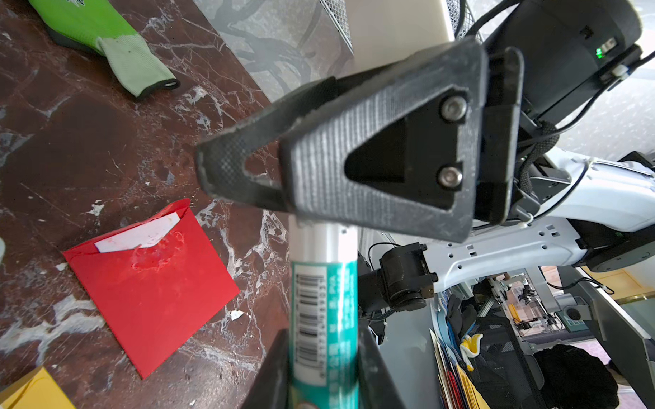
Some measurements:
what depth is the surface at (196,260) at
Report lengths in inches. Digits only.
10.0
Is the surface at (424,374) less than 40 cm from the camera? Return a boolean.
false
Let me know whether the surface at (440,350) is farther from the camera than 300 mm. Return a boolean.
true
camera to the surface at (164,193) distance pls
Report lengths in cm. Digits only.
26.3
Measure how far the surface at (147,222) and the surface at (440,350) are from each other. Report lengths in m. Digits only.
0.715
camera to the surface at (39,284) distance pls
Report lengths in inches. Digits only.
6.5
